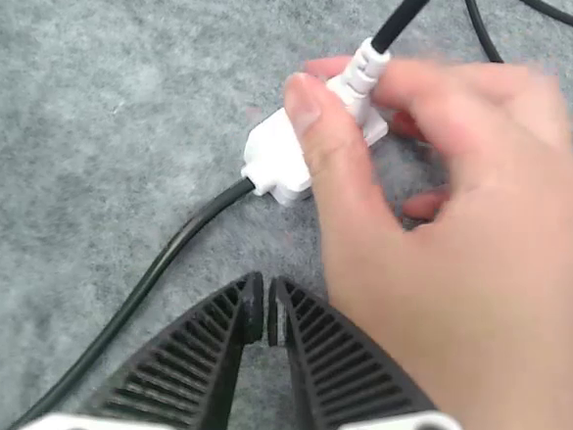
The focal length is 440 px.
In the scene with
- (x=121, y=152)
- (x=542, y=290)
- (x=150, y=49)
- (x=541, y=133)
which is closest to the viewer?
(x=542, y=290)

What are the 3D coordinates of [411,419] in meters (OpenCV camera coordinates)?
(0.021, 0.035, 0.074)

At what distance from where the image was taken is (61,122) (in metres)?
0.151

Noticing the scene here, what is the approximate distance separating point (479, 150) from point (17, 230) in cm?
13.5

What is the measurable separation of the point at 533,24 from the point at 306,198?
19.7 centimetres

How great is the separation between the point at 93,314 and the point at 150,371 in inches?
1.97

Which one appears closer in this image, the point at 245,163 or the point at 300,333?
the point at 300,333

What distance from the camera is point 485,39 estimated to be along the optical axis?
23.4 cm

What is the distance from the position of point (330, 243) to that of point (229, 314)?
0.108ft

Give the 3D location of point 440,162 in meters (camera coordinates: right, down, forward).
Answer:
(0.068, -0.023, 0.192)

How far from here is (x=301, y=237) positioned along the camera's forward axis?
15.9cm

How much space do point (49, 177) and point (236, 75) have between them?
80 mm

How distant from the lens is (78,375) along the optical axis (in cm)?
12.3

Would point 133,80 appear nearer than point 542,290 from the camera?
No

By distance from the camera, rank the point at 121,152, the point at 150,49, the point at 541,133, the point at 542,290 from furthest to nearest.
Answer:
1. the point at 150,49
2. the point at 121,152
3. the point at 541,133
4. the point at 542,290

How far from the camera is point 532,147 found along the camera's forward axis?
0.392 feet

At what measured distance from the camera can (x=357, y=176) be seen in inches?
4.72

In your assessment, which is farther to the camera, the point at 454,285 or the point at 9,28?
the point at 9,28

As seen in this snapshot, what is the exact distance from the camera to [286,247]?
15.6cm

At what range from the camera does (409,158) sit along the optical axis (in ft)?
0.619

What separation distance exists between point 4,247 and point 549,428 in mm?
149

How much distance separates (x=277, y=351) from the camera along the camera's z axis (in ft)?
0.463

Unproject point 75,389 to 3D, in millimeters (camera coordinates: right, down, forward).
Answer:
(-58, 48, 124)
